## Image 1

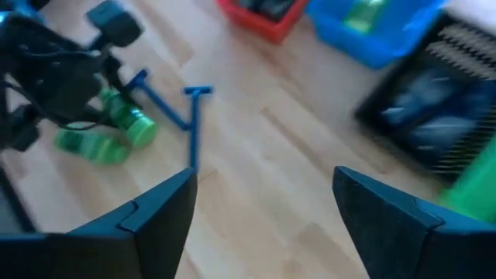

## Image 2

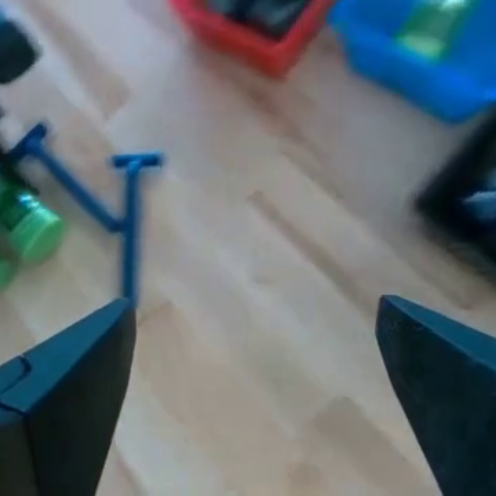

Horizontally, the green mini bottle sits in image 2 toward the left.
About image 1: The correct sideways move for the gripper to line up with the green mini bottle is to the left.
